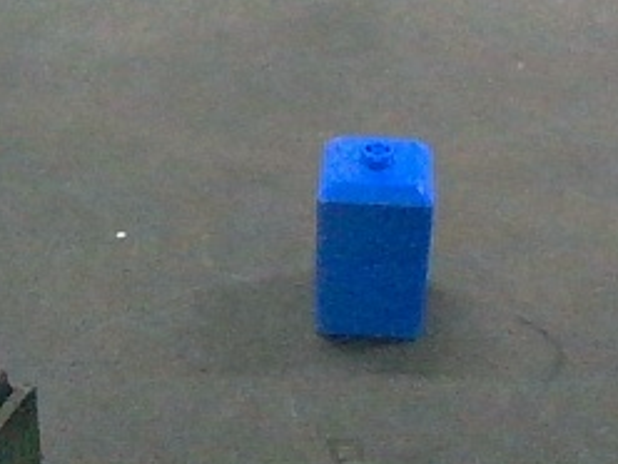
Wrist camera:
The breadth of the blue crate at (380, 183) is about 1.7 inches.
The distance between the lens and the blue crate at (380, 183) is 15.3 inches.
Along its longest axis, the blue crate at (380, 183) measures 3.2 inches.
